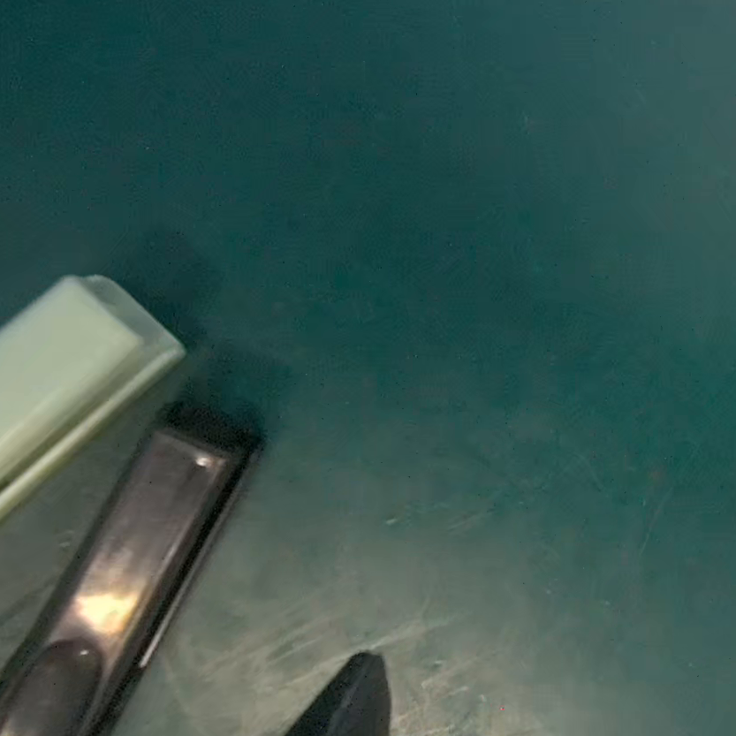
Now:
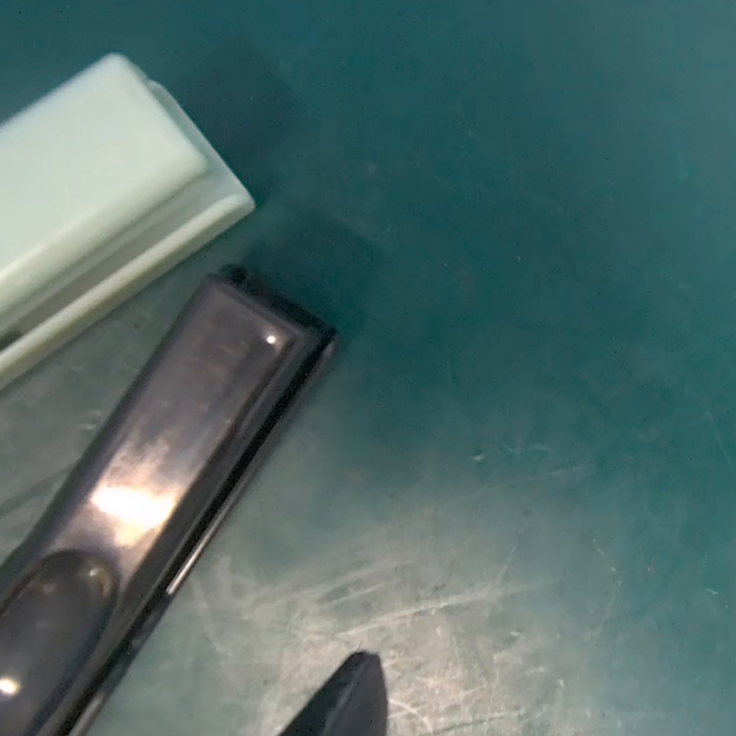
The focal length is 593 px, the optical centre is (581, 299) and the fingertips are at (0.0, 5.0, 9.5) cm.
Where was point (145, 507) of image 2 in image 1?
[117, 600]
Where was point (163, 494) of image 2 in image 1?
[130, 589]
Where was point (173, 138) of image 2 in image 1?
[117, 327]
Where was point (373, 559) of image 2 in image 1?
[310, 617]
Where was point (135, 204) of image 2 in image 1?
[93, 376]
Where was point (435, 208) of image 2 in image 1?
[333, 330]
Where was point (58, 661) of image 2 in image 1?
[59, 727]
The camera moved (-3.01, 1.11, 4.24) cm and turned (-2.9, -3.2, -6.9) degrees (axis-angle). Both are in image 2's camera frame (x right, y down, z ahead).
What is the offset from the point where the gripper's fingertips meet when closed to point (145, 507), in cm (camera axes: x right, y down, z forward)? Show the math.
Same point in image 1: (117, 600)
Lens distortion: small
Corrected for the turn = (117, 600) rotated by (2.9, 3.2, 6.9) degrees = (149, 500)
Parallax in y = 500 - 507 = -7 px, too small to triangulate
Estimated depth ≈ 9.9 cm
Right of the camera ≈ -7.3 cm
Down from the camera ≈ 3.2 cm
From the fingertips = (right, down, depth) - fingertips = (-7.3, 3.2, 9.9) - (0.0, 5.0, 9.5) = (-7.3, -1.8, 0.4) cm
Would the fingertips close on that exact spot? no
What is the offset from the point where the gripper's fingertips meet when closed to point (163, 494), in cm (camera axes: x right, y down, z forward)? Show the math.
Same point in image 1: (130, 589)
Lens distortion: small
Corrected for the turn = (130, 589) rotated by (2.9, 3.2, 6.9) degrees = (161, 492)
Parallax in x = 161 - 163 = -2 px, too small to triangulate
Estimated depth ≈ 10.0 cm
Right of the camera ≈ -7.1 cm
Down from the camera ≈ 3.1 cm
From the fingertips = (right, down, depth) - fingertips = (-7.1, 3.1, 10.0) - (0.0, 5.0, 9.5) = (-7.1, -1.9, 0.5) cm
Would the fingertips close on that exact spot? no
